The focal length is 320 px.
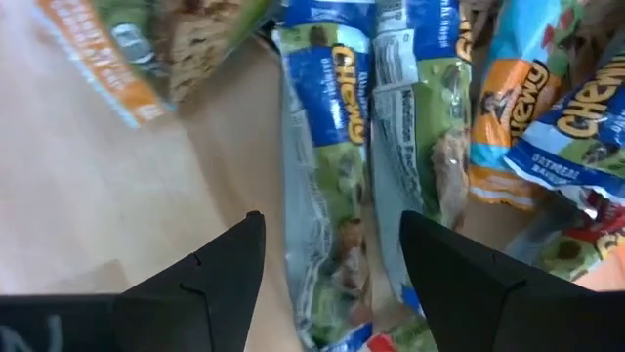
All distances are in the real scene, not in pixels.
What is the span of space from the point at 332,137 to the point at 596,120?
85mm

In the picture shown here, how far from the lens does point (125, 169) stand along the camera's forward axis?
12.4 cm

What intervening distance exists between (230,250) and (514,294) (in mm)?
59

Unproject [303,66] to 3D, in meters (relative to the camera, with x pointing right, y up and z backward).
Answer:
(-0.002, 0.034, -0.101)

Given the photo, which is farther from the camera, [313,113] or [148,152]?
[148,152]

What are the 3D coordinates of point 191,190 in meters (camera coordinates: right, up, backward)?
(-0.047, -0.006, -0.126)

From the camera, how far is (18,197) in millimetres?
121

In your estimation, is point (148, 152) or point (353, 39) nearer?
point (353, 39)

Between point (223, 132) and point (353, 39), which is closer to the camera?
point (353, 39)

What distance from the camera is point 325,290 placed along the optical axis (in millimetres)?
112

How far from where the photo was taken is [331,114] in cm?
10.2

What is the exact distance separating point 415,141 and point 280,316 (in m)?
0.088

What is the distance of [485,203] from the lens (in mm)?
137

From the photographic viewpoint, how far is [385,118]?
0.372ft

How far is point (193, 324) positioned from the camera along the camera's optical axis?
5.3 cm

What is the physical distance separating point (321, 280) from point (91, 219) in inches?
3.63

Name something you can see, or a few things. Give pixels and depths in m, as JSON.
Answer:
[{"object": "blue-and-green bar", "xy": [328, 176], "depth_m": 0.106}]

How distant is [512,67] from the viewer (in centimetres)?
11.0
